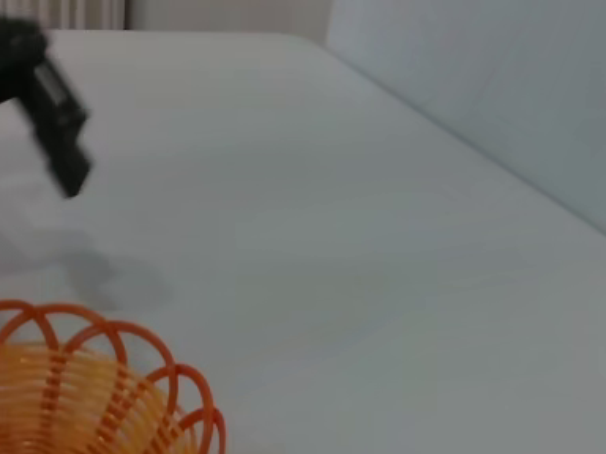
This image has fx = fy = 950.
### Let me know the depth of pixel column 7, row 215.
About 50.3 cm

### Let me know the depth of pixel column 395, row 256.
About 52.7 cm

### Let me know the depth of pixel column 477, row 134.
About 69.7 cm

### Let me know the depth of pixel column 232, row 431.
About 36.7 cm

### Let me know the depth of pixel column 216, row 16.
About 143.1 cm

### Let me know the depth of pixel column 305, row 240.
About 52.8 cm

